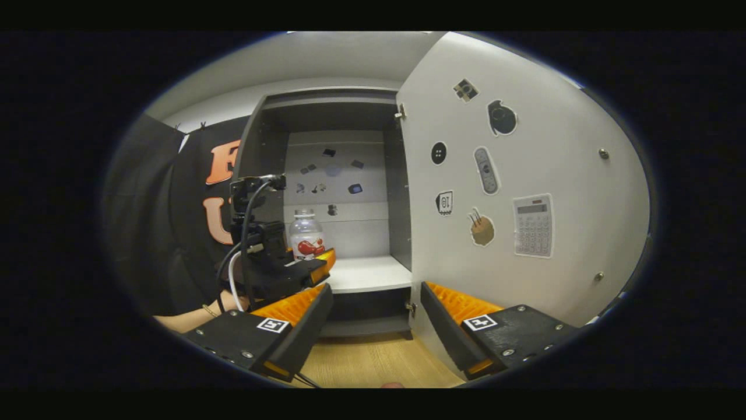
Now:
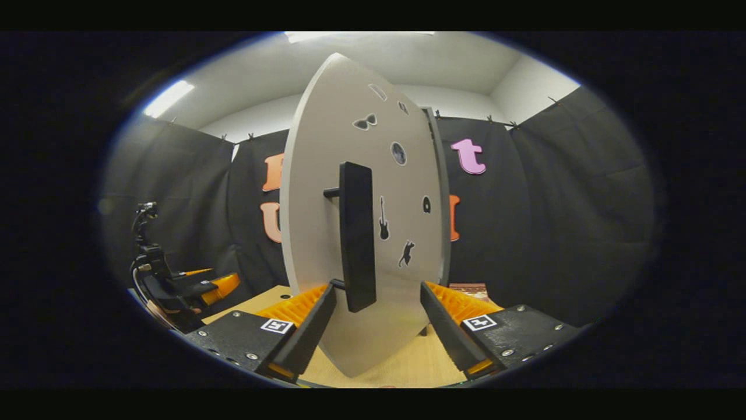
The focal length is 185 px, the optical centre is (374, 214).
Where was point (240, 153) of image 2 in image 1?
[189, 143]
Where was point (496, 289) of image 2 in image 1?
hidden
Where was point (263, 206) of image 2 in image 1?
[206, 202]
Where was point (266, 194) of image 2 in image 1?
[210, 188]
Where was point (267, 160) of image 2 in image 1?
[214, 150]
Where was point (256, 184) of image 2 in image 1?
[200, 176]
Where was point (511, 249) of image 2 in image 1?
hidden
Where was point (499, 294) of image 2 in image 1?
hidden
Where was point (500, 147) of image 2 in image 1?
hidden
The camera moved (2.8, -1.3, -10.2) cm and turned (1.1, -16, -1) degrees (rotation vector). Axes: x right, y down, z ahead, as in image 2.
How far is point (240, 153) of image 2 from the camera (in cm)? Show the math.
In image 1: (189, 143)
Lens distortion: too large to triangulate
Depth ≈ 98.8 cm
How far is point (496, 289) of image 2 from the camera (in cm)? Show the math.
In image 1: hidden, so can't triangulate
Depth ≈ 81.2 cm
